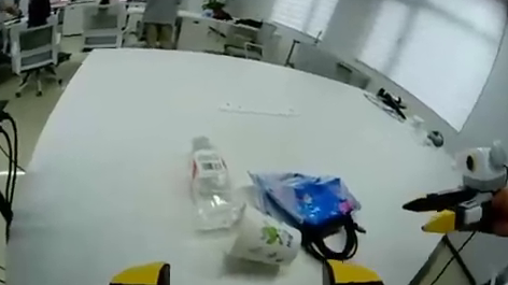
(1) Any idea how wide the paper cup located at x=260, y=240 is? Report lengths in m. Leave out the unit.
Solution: 0.054
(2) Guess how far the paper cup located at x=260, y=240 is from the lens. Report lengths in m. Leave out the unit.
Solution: 0.262
